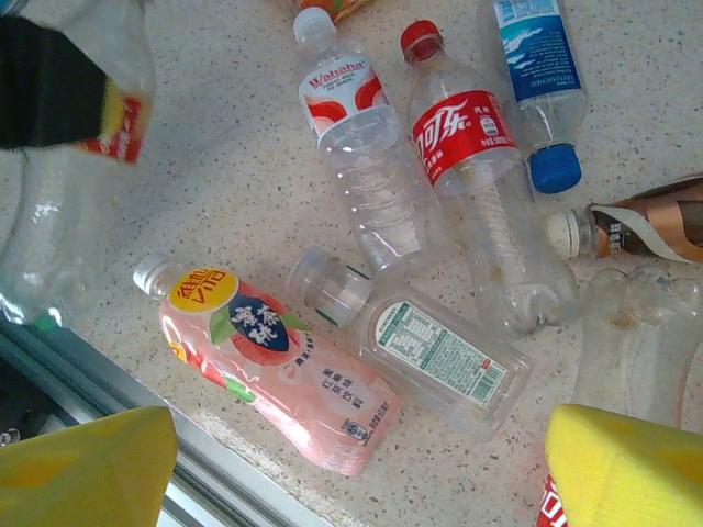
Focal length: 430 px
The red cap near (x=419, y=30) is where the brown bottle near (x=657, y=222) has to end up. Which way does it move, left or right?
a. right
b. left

b

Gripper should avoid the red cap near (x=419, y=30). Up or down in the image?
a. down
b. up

a

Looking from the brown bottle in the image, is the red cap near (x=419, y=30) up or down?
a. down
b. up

b

